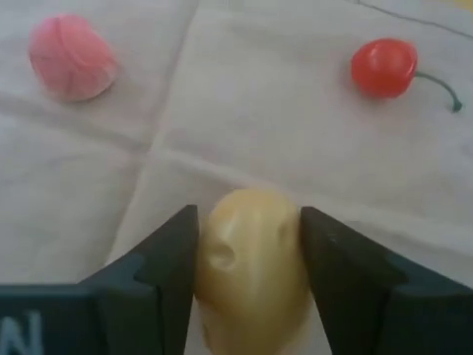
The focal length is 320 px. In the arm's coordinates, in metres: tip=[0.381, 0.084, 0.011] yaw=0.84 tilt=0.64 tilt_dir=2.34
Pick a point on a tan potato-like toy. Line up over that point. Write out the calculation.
Tan potato-like toy: at (249, 258)
Where the gripper would land: (247, 229)
Gap right in the picture ≈ -0.002 m
Gap up in the picture ≈ -0.010 m
Picture right, in the arm's axes = (cos(yaw), sin(yaw)) = (cos(0.84), sin(0.84)) = (0.667, 0.745)
Picture up, in the arm's axes = (-sin(yaw), cos(yaw)) = (-0.745, 0.667)
Move = gap right * picture right + gap up * picture up = -0.002 * (0.667, 0.745) + (-0.010) * (-0.745, 0.667) = (0.006, -0.008) m
Goal = tip + move = (0.381, 0.084) + (0.006, -0.008) = (0.387, 0.076) m
Length of the move = sqrt(0.006^2 + (-0.008)^2) = 0.010 m
Lined up before moving (within 0.02 m)? 0.010 < 0.02, so yes
